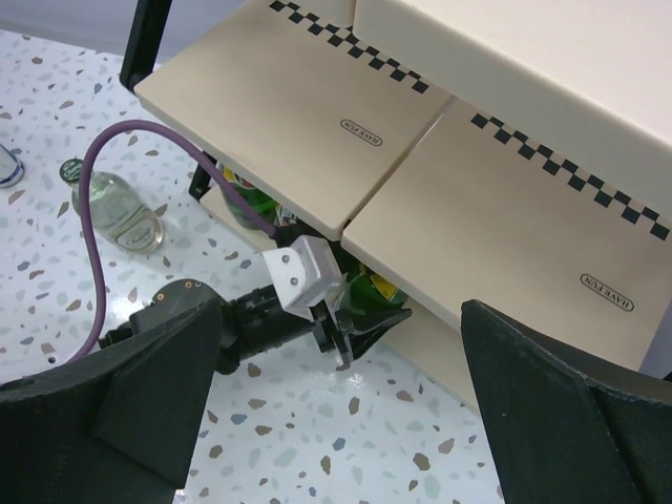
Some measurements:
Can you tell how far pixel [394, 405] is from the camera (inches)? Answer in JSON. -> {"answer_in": 19.4}
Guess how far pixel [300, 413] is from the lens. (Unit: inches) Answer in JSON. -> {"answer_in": 19.2}
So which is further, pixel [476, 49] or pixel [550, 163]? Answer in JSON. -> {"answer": "pixel [550, 163]"}
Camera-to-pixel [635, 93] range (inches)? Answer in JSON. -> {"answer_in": 4.5}
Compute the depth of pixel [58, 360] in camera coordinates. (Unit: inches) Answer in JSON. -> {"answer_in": 19.7}
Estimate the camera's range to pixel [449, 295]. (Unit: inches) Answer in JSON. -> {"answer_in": 11.9}
